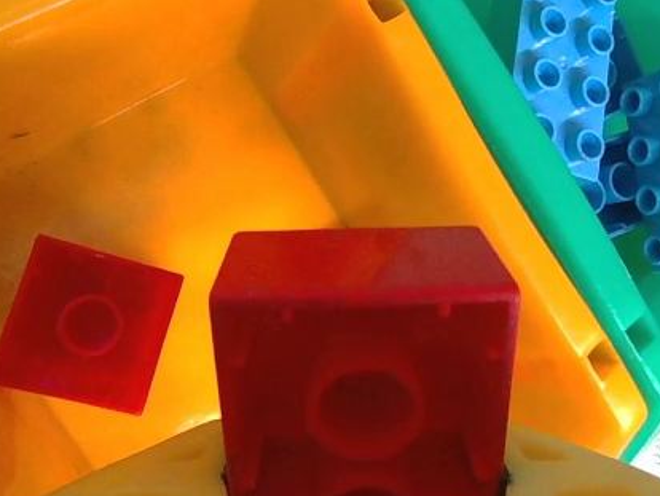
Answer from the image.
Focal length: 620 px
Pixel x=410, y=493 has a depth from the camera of 6.8 centimeters.
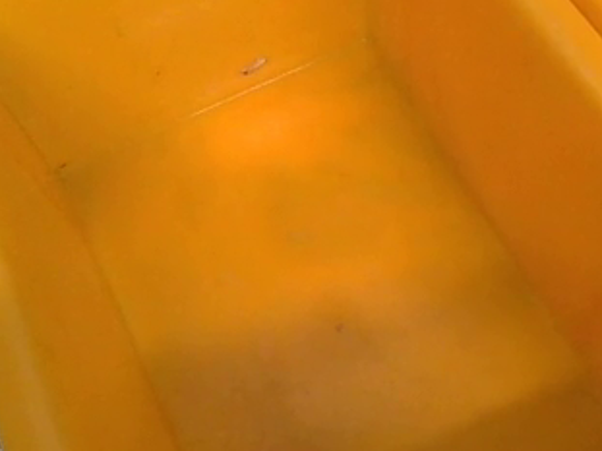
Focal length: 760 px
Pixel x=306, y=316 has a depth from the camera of 19.7 centimeters.
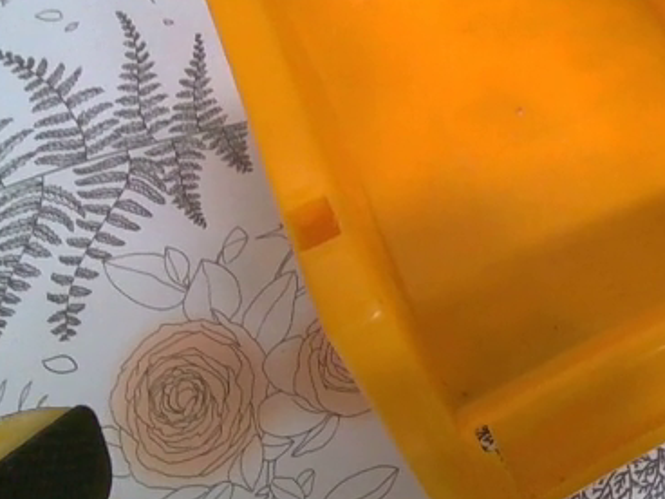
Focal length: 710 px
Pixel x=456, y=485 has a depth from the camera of 12.8 centimeters.
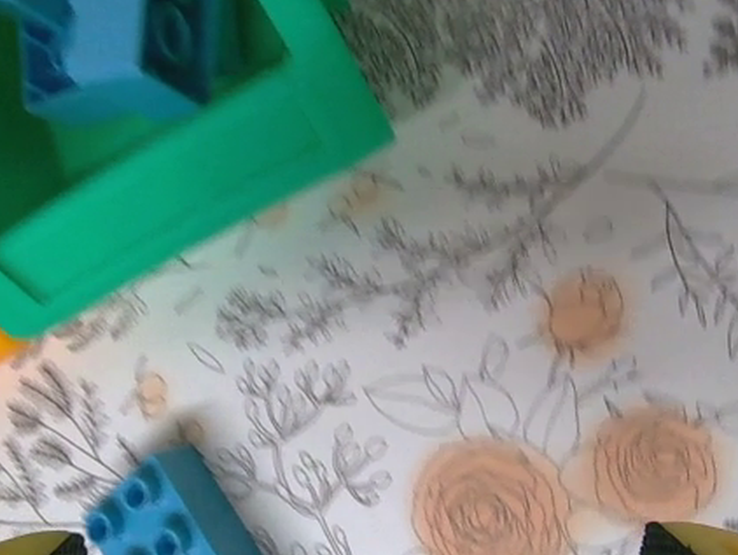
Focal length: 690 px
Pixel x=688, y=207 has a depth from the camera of 16.2 centimeters.
